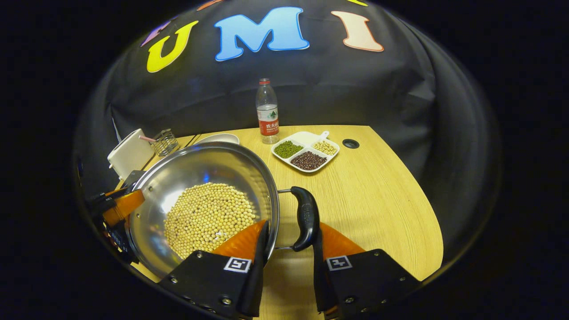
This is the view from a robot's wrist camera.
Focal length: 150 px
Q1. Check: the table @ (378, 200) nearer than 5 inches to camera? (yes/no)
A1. no

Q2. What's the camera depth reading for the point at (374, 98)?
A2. 16.8 inches

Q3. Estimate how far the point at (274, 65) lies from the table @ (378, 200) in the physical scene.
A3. 21.9 inches

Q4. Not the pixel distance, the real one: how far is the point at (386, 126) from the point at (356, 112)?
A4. 6.5 inches

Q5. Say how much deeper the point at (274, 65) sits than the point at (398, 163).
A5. 2.8 inches

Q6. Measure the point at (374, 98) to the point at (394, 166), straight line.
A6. 12.9 inches

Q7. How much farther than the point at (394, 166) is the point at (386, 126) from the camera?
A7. 7.0 inches

